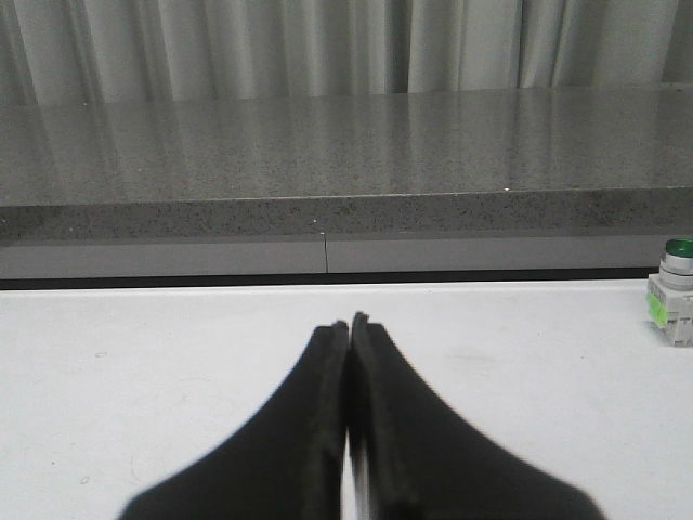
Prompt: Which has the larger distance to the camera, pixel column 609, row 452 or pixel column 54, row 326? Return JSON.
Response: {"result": "pixel column 54, row 326"}

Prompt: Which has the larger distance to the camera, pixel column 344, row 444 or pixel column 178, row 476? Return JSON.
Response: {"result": "pixel column 344, row 444"}

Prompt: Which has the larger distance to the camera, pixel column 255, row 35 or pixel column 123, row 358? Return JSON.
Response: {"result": "pixel column 255, row 35"}

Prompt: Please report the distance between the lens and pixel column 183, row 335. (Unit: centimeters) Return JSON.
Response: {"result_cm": 47.5}

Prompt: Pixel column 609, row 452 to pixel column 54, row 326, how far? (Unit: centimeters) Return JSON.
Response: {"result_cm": 46.8}

